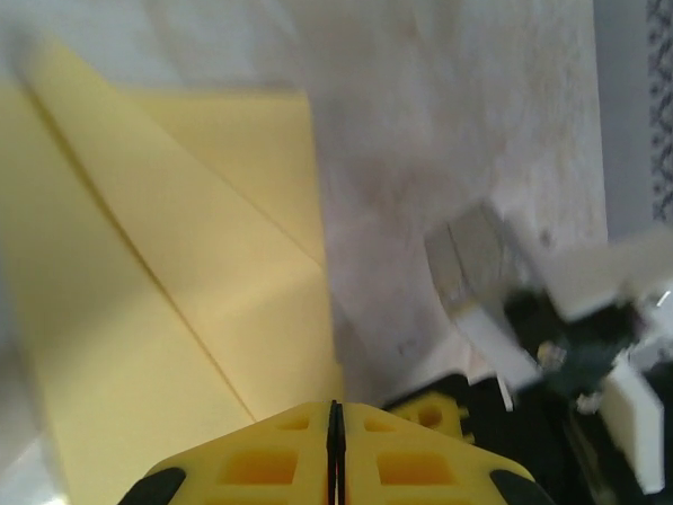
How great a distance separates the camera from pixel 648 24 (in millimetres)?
516

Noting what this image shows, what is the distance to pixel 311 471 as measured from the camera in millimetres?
63

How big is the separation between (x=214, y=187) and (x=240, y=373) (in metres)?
0.061

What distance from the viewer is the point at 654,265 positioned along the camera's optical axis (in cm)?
9.4

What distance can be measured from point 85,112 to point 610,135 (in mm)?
634

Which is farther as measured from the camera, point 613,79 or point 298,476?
point 613,79

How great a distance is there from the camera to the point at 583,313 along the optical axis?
0.323ft

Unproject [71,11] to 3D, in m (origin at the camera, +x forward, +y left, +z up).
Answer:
(0.108, 0.065, 0.059)

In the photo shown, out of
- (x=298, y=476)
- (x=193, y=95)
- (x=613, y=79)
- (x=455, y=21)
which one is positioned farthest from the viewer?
(x=613, y=79)

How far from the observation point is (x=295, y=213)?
16.3 cm

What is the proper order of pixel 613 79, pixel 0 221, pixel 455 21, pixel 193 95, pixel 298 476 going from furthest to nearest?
pixel 613 79
pixel 455 21
pixel 193 95
pixel 0 221
pixel 298 476

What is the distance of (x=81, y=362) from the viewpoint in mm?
109

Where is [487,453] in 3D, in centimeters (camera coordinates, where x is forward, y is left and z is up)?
(6.8, -2.4, -3.1)

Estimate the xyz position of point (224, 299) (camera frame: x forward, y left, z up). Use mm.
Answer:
(140, 35, -15)

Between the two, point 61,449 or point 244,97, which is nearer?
point 61,449

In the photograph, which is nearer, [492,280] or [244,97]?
[492,280]

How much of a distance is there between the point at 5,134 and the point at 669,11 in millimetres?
652

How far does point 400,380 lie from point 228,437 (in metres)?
0.152

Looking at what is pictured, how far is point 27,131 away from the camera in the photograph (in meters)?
0.101

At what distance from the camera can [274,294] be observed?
0.510 feet

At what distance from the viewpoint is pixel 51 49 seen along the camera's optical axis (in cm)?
10.5

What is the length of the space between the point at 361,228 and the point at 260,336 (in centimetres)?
6.6

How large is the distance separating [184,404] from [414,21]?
0.200 m
